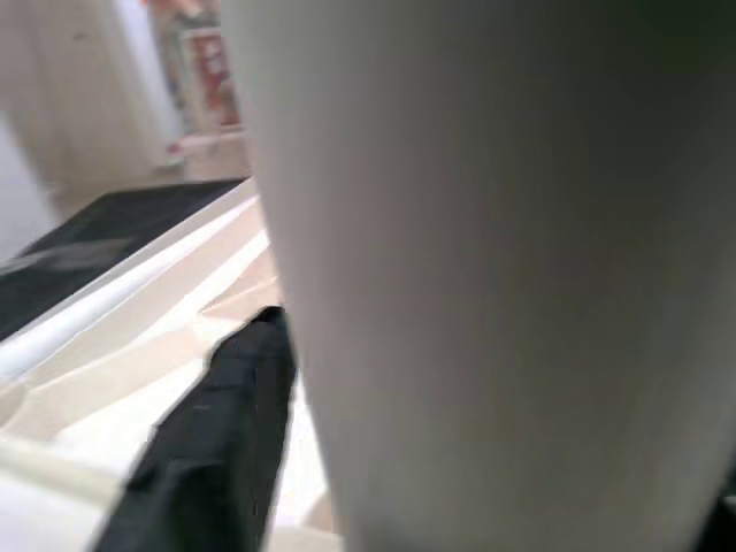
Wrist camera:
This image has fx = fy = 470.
quick q: the spot at pixel 15,373 farther from cam than the spot at pixel 526,84? (yes/no)
Answer:
Yes.
Work out how far the spot at pixel 620,321 is from the camera's viewpoint. I need it in cm.
Answer:
4.9
Depth comparison between the spot at pixel 82,350 and the spot at pixel 495,96: which is farther?
Answer:
spot at pixel 82,350
The spot at pixel 229,308 vs the spot at pixel 665,296, which is nearer the lens?
Answer:
spot at pixel 665,296
